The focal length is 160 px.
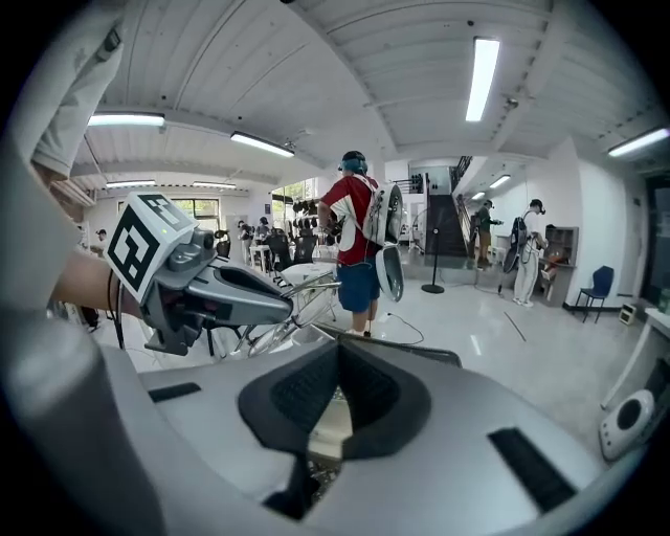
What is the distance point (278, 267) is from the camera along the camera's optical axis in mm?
2932

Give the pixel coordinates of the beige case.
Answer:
(330, 420)

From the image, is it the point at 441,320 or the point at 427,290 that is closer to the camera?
the point at 441,320

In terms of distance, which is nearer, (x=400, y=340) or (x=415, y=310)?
(x=400, y=340)

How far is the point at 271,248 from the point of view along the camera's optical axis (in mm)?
2919

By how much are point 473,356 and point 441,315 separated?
76.2 cm

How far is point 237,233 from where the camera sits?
4.917 metres

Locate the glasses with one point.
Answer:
[298, 296]

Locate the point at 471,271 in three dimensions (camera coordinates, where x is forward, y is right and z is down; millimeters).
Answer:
(2630, 2623, 156)

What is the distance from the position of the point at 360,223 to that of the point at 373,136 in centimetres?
268.6

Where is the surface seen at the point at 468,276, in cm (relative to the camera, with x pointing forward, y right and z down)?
(267.3, 258.0, 26.3)

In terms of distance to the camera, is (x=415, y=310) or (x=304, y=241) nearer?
(x=415, y=310)

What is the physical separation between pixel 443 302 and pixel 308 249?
8.019ft

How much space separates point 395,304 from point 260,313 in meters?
2.322

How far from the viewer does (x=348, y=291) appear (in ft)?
3.803

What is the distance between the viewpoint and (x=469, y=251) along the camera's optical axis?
3996 millimetres

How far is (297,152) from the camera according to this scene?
116.99 inches

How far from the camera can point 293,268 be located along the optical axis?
1691 mm

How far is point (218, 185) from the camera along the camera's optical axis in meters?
3.498
